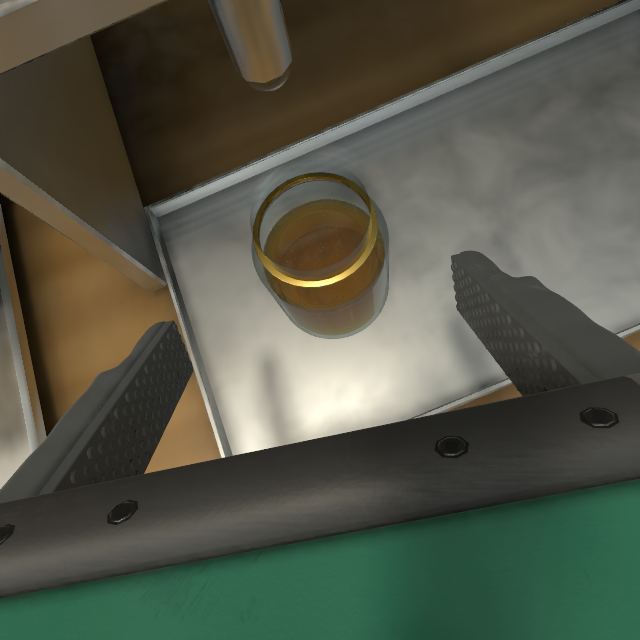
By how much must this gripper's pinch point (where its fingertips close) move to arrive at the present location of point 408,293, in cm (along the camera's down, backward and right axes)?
(-1.6, -13.1, 6.2)

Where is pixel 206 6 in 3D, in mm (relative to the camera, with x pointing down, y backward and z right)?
(-282, -418, -102)

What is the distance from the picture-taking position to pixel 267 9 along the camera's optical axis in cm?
11.8

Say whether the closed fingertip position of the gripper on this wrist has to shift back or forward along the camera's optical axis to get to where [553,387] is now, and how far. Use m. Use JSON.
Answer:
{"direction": "back", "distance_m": 0.081}

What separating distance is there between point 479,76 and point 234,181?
0.663ft

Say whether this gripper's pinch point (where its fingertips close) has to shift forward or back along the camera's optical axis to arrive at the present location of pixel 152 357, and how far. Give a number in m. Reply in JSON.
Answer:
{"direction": "back", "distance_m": 0.026}

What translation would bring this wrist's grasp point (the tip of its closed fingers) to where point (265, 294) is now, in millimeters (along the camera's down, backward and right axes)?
(-16, -146, -37)

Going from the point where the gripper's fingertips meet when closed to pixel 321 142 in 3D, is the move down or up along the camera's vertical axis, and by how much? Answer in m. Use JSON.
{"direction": "up", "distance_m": 0.133}

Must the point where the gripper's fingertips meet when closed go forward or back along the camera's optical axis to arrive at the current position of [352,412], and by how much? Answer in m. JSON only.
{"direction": "forward", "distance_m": 0.115}

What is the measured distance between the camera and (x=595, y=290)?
0.985 feet

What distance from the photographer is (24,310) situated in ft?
1.18

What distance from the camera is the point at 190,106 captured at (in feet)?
1.28

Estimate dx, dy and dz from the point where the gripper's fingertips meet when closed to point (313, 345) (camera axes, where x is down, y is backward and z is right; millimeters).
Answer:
(19, -131, -3)

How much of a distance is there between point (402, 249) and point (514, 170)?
99mm

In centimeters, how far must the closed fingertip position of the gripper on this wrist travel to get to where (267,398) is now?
14.1

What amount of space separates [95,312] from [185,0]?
11.75 inches

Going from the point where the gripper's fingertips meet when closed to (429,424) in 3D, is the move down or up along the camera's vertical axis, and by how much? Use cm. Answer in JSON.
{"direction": "down", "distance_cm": 1.8}

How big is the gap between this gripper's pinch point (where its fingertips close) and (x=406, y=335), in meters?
0.14

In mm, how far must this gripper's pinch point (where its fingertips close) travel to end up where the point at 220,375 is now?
155

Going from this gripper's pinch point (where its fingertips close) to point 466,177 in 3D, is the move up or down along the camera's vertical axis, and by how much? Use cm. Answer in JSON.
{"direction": "up", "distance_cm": 10.1}
